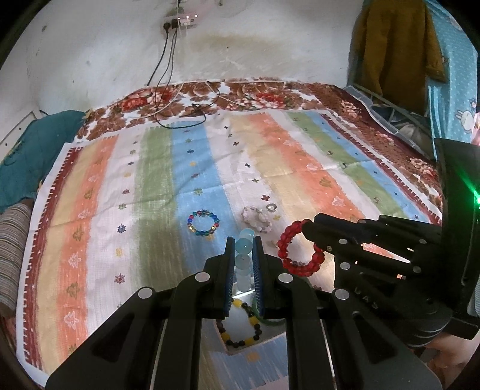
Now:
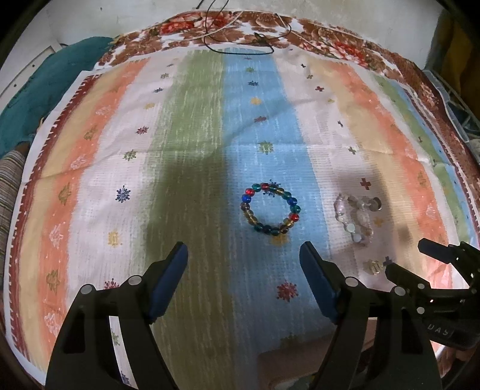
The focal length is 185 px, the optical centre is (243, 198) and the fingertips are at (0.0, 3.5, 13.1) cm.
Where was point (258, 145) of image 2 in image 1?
[193, 191]
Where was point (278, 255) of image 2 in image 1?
[210, 245]
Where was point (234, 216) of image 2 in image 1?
[184, 230]
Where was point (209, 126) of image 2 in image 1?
[166, 185]
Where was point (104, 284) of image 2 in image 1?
[115, 279]
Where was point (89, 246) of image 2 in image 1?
[102, 261]
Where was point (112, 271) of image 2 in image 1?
[120, 270]
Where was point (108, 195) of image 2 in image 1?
[112, 230]
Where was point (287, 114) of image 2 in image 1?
[211, 168]
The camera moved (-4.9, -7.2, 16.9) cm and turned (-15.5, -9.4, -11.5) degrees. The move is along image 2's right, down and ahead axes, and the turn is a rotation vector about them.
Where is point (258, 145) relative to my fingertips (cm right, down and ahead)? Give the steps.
In image 1: (193, 191)
Lens distortion: too large to triangulate
Depth ≈ 24.0 cm
Right of the camera ≈ 2.0 cm
Down from the camera ≈ -7.1 cm
From the fingertips = (right, down, depth) − fingertips = (2.0, -7.1, 24.0) − (0.0, 3.5, 13.1) = (2.0, -10.6, 10.9) cm
Between the fingers? no
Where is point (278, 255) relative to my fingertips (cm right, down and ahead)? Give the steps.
In image 1: (210, 245)
Lens distortion: small
With the camera's turn undone = (210, 245) rotated by (15.5, 9.4, 11.5) degrees = (238, 190)
Parallax in y = 190 − 255 = -65 px
Pixels from centre = 190 − 198 = -8 px
Depth = (focal length × move down − pixels from centre × move ahead) ÷ parallax = (185 × (-7.2) − (-8) × 16.9) ÷ (-65) = (-1332 − (-135.2)) ÷ (-65) = -1196.8 ÷ (-65) = 18.4 cm
Right of the camera ≈ 3.7 cm
Down from the camera ≈ 6.0 cm
From the fingertips = (right, down, depth) − fingertips = (3.7, 6.0, 18.4) − (0.0, 3.5, 13.1) = (3.7, 2.5, 5.3) cm
Between the fingers? no
